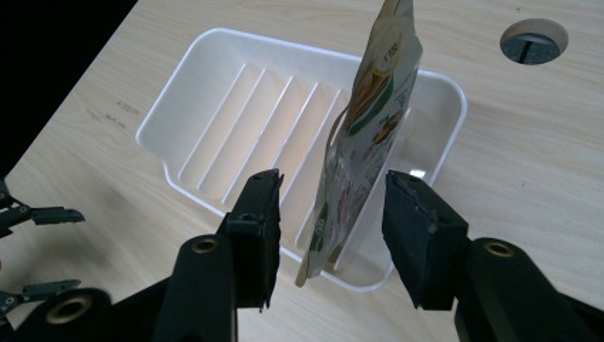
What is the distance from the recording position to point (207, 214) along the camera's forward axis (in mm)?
321

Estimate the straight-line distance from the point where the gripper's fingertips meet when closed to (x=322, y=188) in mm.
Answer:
28

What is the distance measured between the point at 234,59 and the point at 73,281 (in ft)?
0.851

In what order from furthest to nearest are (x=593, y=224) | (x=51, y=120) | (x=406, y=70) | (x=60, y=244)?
(x=51, y=120) > (x=60, y=244) > (x=593, y=224) > (x=406, y=70)

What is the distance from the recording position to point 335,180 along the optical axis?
0.503 feet

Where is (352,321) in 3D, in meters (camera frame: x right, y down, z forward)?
(0.040, 0.119, 0.243)

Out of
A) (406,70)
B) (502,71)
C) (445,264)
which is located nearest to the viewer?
(445,264)

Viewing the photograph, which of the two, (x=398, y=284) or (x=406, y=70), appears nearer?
(x=406, y=70)

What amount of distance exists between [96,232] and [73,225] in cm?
4.4

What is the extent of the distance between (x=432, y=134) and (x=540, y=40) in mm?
149

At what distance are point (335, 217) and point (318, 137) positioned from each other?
93mm

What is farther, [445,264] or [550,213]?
[550,213]

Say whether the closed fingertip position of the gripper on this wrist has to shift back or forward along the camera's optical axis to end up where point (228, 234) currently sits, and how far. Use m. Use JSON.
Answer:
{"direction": "back", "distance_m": 0.041}

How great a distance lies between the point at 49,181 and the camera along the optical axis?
0.428m

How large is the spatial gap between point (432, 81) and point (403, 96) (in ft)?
0.128

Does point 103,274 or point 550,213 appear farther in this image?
point 103,274

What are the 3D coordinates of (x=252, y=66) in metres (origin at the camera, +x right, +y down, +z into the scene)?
(-0.045, -0.097, 0.288)

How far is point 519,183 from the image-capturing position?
0.773ft

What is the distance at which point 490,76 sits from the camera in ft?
0.885

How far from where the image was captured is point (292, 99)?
26.6 centimetres

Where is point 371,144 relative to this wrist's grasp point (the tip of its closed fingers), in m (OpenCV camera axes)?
(0.031, -0.021, 0.063)

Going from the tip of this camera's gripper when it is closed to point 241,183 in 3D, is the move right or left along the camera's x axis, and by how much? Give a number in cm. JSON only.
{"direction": "left", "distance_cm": 5.7}

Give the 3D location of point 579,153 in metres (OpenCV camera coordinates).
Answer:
(0.207, -0.013, 0.229)

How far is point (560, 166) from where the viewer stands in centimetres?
23.0

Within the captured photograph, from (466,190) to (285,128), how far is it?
6.12 inches

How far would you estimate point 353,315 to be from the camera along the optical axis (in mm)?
244

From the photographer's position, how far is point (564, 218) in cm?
21.9
